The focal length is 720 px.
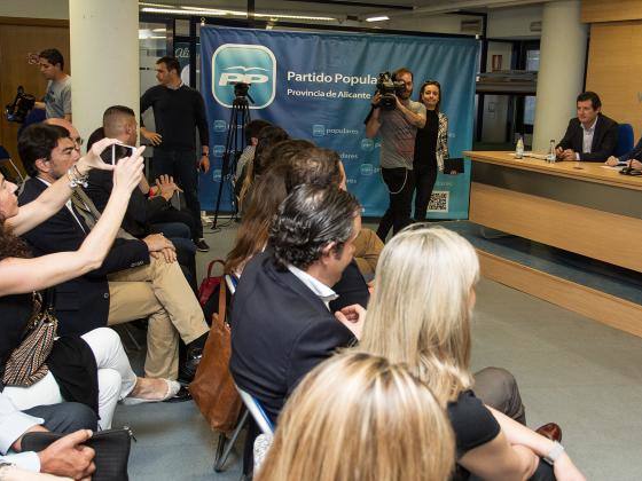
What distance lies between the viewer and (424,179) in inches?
255

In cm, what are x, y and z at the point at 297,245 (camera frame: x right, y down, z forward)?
(-7, 1, 207)

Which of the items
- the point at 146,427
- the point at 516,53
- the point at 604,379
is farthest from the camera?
the point at 516,53

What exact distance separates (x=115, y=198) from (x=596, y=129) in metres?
4.90

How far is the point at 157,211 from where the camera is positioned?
4.72 metres

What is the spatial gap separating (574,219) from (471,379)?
404cm

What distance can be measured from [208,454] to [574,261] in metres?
3.78

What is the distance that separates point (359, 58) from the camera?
7.52 meters

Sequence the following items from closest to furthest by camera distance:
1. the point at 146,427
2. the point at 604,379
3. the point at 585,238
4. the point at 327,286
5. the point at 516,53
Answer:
the point at 327,286
the point at 146,427
the point at 604,379
the point at 585,238
the point at 516,53

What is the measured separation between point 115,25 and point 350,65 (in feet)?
9.53

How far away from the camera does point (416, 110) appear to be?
20.9 ft

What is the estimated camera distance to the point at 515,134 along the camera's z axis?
10861 millimetres

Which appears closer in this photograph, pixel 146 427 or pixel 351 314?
pixel 351 314

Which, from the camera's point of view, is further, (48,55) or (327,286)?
(48,55)

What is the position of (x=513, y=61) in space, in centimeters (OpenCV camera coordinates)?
(300, -280, 1114)

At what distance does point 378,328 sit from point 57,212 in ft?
6.19

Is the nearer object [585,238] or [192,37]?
[585,238]

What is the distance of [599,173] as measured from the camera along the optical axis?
5147 millimetres

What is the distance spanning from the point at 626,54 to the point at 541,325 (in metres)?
4.09

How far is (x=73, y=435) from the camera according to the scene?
1854mm

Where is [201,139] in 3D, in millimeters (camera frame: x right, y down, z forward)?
(-1045, -889, 6421)

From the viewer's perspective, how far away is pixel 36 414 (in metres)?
2.21

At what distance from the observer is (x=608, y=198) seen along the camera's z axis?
5013mm
